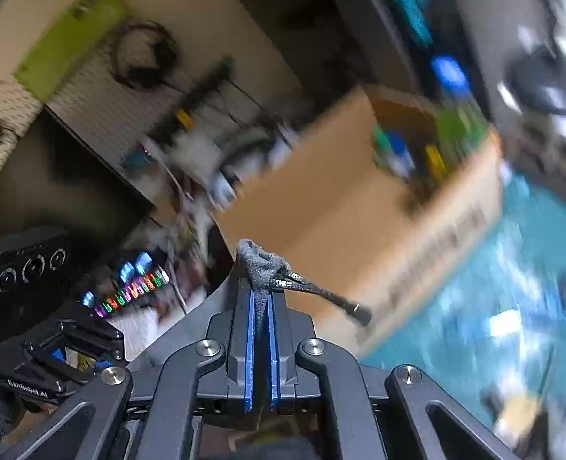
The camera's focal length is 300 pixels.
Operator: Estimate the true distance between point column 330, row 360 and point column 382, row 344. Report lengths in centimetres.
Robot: That's roughly 37.7 cm.
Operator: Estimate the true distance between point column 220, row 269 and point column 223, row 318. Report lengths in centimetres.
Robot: That's roughly 60.3 cm.
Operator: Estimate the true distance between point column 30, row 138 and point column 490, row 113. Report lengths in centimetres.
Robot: That's roughly 94.2 cm.
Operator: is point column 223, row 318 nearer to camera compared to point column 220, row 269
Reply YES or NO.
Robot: YES
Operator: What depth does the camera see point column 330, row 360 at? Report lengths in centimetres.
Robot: 7.9 cm.
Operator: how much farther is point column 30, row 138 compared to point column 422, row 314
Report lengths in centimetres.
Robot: 7.3 cm, approximately.
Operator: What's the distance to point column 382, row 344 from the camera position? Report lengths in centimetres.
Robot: Maybe 40.7 cm.
